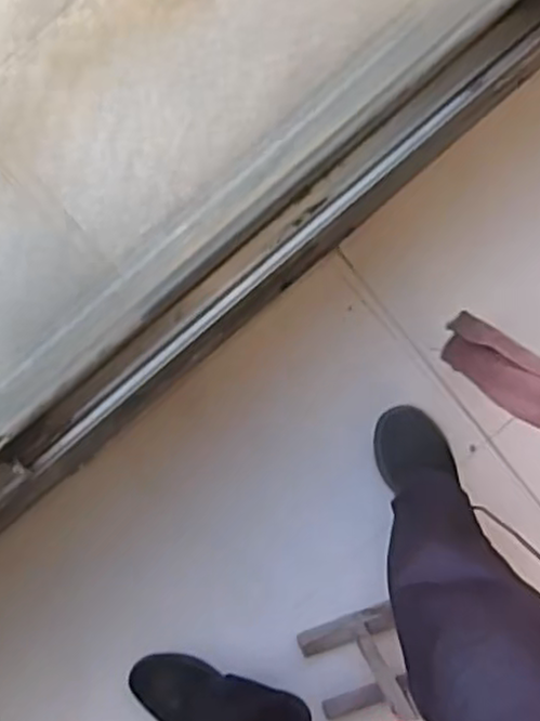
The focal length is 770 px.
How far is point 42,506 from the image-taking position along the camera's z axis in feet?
3.328

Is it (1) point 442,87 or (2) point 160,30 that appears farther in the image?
(2) point 160,30

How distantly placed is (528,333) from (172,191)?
0.566 m

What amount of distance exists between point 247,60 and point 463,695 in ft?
3.111

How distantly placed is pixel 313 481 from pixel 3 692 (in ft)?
1.769

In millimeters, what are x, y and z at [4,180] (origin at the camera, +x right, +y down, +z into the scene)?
(-392, -260, 1175)

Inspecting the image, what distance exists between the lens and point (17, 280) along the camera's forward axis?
1181 millimetres

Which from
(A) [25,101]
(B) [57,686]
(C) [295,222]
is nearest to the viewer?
(C) [295,222]

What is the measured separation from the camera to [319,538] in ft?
3.593

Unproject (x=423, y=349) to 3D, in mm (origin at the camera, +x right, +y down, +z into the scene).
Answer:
(216, -12, 1103)

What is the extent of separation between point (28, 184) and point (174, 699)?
2.538 ft

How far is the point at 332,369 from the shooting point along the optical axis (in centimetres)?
110.4

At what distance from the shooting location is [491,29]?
2.574 ft

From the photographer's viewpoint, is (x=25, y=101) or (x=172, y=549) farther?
(x=25, y=101)

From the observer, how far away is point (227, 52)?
46.85 inches

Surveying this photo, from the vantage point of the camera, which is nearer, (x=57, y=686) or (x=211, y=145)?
(x=57, y=686)

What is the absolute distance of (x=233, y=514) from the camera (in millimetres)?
1086

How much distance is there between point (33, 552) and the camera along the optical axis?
3.343 ft

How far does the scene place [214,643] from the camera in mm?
1050

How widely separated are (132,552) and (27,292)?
429 millimetres

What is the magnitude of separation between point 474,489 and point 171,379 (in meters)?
0.457

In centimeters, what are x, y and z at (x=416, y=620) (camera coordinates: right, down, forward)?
(14.6, 26.0, 74.5)

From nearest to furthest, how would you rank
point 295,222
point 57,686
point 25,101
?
point 295,222 → point 57,686 → point 25,101
